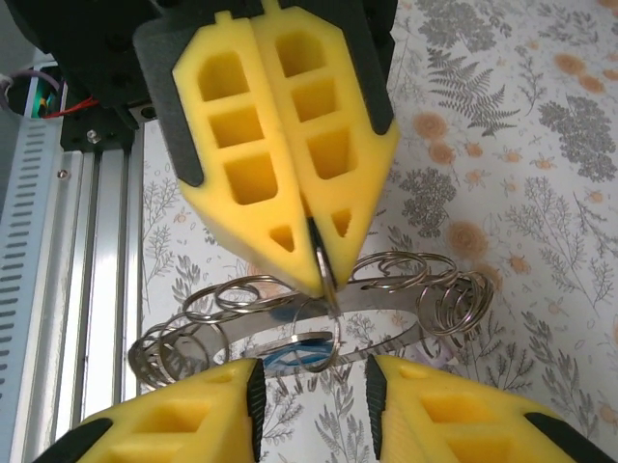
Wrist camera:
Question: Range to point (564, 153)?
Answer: 0.427m

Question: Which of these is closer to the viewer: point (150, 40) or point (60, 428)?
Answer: point (150, 40)

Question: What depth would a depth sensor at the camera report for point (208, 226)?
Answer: 0.090m

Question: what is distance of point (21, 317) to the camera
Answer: 0.316m

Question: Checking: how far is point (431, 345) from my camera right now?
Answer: 0.323m

